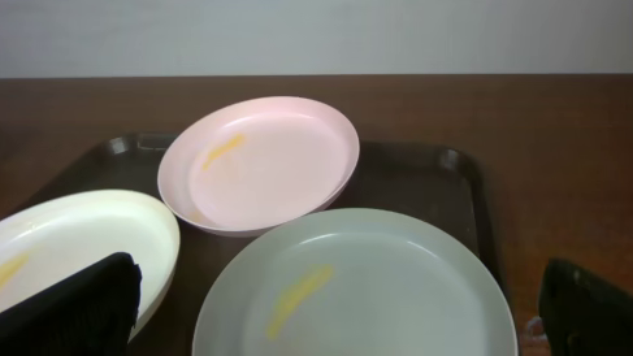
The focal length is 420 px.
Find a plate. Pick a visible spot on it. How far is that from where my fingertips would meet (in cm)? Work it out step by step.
Where the fingertips would meet: at (335, 276), depth: about 9.5 cm
Plate: at (356, 283), depth: about 29.5 cm
Forward = object depth - fingertip depth = 29.5 - 9.5 = 20.0 cm
Right of the fingertips: about 1.4 cm
Down from the fingertips: about 7.9 cm
Straight-line distance = sqrt(forward^2 + right^2 + down^2) = sqrt(20.0^2 + 1.4^2 + 7.9^2) = 21.5 cm
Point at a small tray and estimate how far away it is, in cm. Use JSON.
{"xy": [416, 181], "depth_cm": 39.4}
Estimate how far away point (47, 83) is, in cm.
68.2
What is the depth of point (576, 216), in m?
0.343
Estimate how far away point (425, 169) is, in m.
0.409
